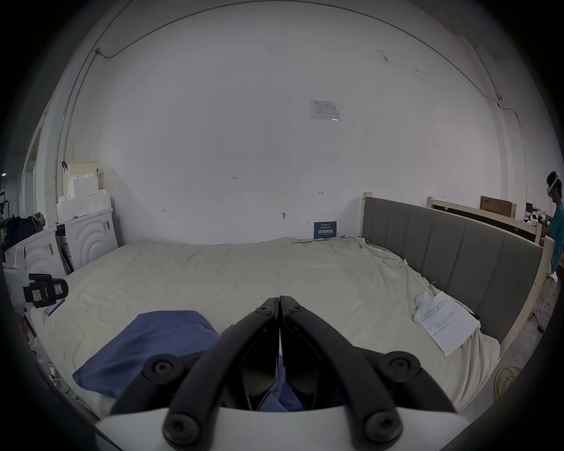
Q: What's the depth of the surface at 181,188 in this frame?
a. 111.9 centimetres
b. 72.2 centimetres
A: a. 111.9 centimetres
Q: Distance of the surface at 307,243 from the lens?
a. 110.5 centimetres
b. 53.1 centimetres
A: a. 110.5 centimetres
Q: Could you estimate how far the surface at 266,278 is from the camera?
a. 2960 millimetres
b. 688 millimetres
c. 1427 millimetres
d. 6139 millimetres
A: b. 688 millimetres
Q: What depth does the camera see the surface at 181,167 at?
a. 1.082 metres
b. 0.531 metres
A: a. 1.082 metres
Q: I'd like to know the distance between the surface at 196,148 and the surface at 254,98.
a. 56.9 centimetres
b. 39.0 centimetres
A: a. 56.9 centimetres
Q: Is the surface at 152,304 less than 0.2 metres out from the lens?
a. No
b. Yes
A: a. No
